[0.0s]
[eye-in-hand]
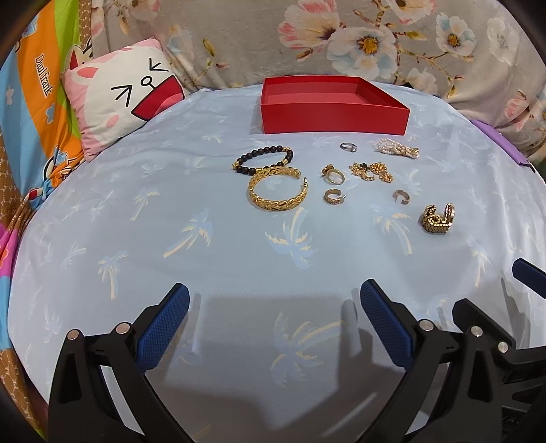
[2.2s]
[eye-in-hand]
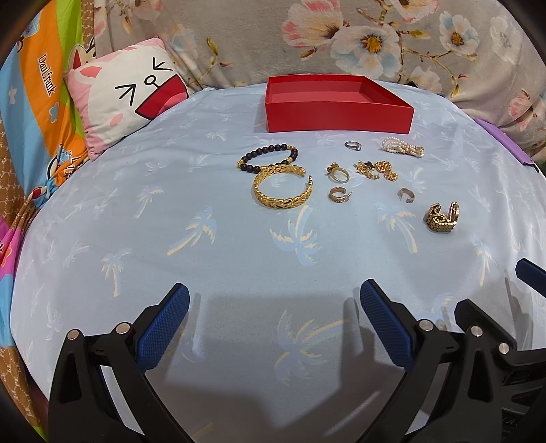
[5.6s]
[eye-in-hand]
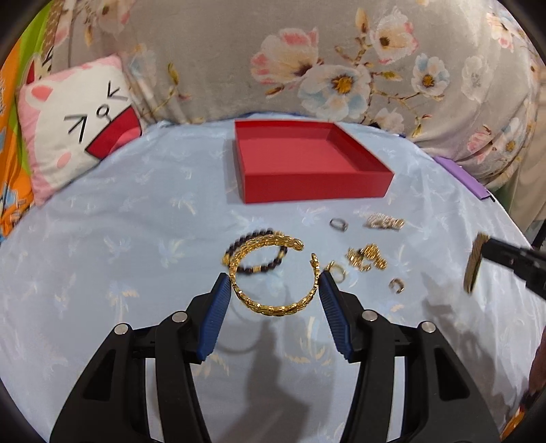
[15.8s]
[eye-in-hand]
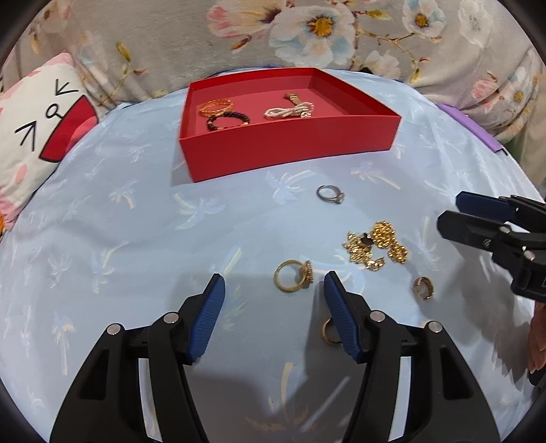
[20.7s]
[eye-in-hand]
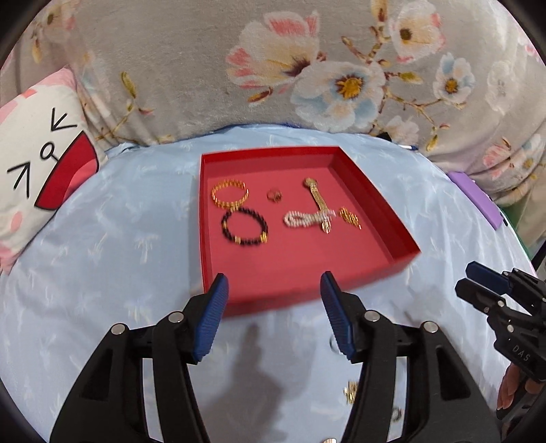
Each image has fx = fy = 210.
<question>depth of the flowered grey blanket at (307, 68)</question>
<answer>33.7 cm</answer>
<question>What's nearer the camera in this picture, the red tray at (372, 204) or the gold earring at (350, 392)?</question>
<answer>The gold earring</answer>
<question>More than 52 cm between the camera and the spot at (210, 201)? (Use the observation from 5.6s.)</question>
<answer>No</answer>
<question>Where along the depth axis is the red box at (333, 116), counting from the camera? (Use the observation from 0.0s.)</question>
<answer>27.1 cm</answer>
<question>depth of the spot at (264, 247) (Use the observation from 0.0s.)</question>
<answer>15.7 cm</answer>
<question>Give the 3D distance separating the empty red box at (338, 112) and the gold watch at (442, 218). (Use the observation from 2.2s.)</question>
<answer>20.7 cm</answer>
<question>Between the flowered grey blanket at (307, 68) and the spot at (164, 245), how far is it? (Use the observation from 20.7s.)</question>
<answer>40.9 cm</answer>
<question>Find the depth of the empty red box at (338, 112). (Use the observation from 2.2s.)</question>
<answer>26.6 cm</answer>
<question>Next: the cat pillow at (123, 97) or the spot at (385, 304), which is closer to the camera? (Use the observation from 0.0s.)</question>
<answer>The spot at (385, 304)</answer>
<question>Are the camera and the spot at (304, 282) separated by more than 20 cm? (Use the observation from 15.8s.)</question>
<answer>No</answer>
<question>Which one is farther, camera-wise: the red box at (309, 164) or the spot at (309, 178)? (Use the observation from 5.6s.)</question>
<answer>The red box at (309, 164)</answer>
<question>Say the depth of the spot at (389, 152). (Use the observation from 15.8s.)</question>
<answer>22.5 cm</answer>
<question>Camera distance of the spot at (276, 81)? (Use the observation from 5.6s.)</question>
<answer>48.5 cm</answer>
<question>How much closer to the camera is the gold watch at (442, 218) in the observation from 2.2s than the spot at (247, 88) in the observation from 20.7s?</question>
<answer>22.5 cm</answer>
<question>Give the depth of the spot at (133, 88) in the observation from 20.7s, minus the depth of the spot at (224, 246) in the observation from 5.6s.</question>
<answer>8.3 cm</answer>
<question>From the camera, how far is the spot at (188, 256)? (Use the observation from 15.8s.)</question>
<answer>13.8 cm</answer>
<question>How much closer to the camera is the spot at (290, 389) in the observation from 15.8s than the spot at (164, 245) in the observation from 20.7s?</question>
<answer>15.8 cm</answer>
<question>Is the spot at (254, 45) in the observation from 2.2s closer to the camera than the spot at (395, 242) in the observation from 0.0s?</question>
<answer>No</answer>
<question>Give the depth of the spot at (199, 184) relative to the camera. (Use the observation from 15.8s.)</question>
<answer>18.7 cm</answer>
